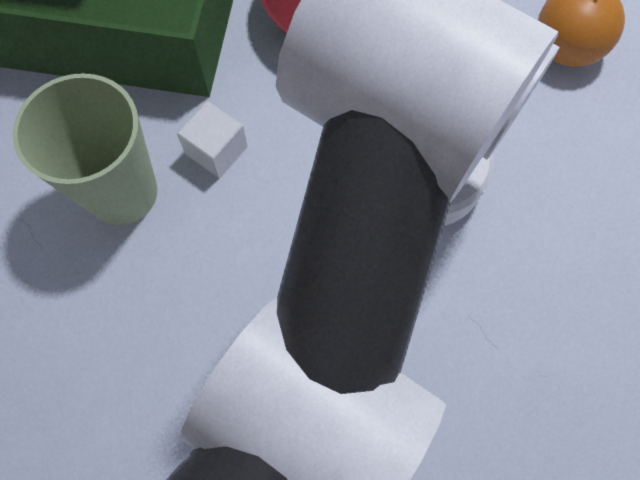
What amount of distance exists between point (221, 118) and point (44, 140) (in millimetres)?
122

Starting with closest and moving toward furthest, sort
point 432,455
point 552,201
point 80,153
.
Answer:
point 432,455 → point 80,153 → point 552,201

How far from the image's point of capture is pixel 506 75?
0.199 meters

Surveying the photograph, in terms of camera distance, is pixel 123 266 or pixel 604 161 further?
pixel 604 161

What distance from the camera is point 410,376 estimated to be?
0.442 m

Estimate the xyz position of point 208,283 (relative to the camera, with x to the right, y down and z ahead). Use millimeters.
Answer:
(-82, 32, 462)

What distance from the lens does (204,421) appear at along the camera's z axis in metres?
0.228

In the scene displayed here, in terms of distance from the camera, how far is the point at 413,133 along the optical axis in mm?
213

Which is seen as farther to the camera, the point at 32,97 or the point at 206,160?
the point at 206,160

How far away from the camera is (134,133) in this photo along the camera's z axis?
0.388 metres

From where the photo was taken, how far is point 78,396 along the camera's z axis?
435 mm

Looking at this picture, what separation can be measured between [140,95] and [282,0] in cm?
14.2

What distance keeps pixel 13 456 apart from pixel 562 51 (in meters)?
0.495

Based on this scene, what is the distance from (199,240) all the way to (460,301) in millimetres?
198

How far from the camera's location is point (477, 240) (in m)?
0.476

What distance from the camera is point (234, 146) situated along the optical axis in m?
0.476

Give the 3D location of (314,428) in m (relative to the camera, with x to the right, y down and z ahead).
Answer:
(-0.002, 0.065, 0.219)
